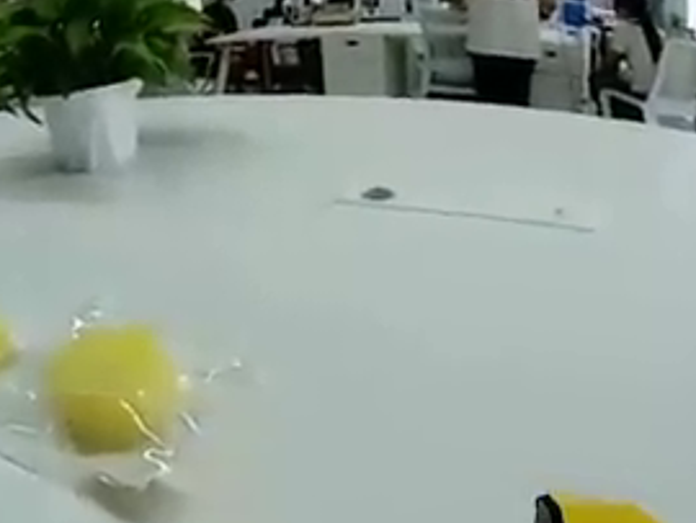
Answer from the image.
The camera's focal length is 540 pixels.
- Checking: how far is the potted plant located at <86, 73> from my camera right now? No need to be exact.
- ~27 inches
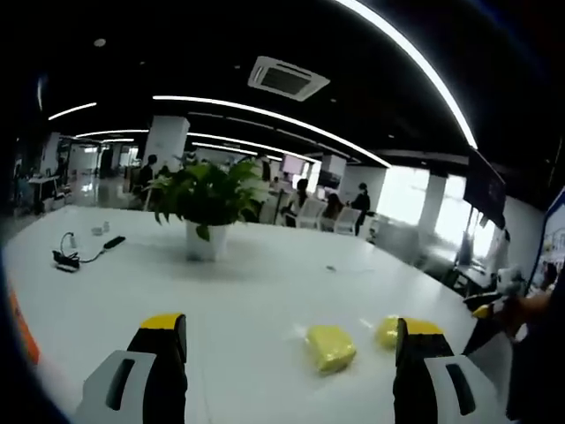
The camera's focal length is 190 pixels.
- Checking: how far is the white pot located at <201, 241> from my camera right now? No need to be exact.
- ~20 inches
